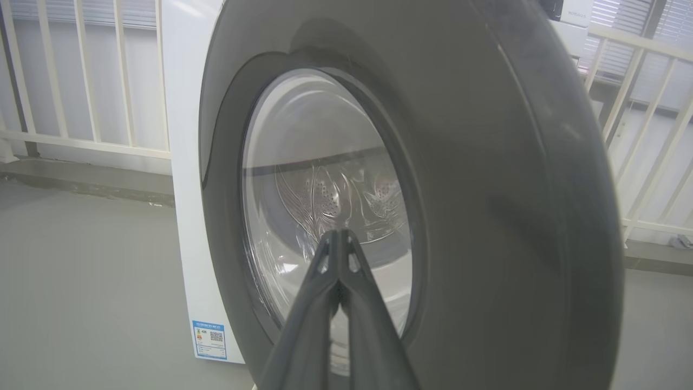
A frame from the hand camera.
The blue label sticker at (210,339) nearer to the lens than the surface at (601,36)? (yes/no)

yes

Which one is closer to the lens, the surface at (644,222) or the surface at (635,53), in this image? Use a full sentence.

Of the surface at (644,222) and the surface at (635,53), the one in front from the camera's view is the surface at (635,53).

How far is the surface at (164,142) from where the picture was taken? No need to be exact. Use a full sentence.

The estimated depth of the surface at (164,142) from the camera is 130 centimeters.

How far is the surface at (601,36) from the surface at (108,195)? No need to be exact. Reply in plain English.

Straight-line distance, the surface at (601,36) to the surface at (108,195): 239 centimeters.

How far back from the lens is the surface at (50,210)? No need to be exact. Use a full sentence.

The estimated depth of the surface at (50,210) from the camera is 112 centimeters.

